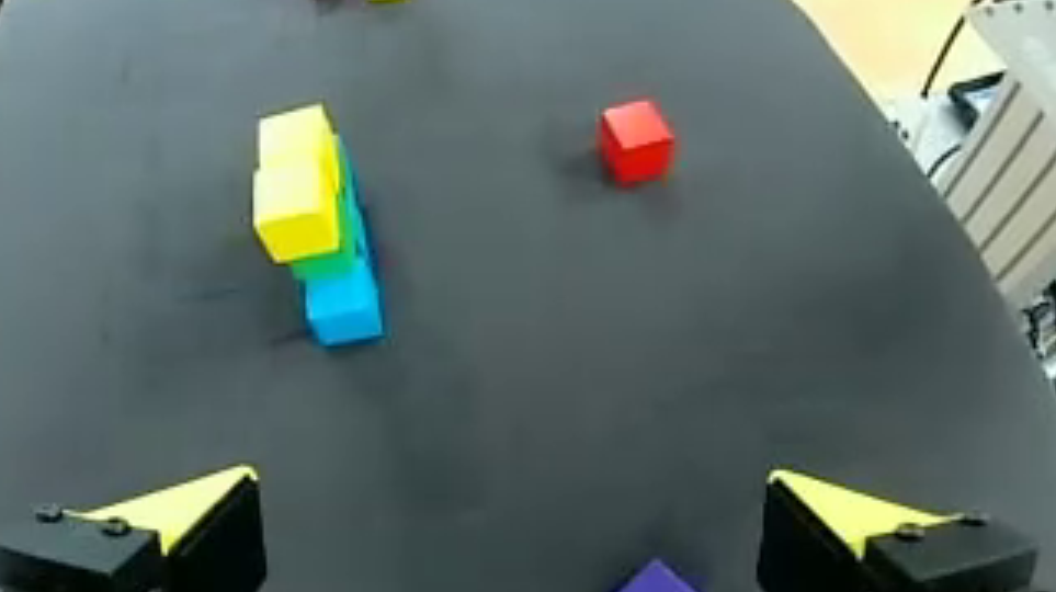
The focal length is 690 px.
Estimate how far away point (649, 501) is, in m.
0.287
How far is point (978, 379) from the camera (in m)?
0.303
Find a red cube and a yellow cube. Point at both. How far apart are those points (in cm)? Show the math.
Red cube: at (633, 129), depth ≈ 36.7 cm
Yellow cube: at (291, 195), depth ≈ 27.8 cm
Gap in the image plane ≈ 16.2 cm
Depth gap = 36.7 - 27.8 = 8.9 cm
Total distance = sqrt(gap in the image plane^2 + depth gap^2) = sqrt(16.2^2 + 8.9^2) = 18.5 cm
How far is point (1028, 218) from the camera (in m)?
0.570
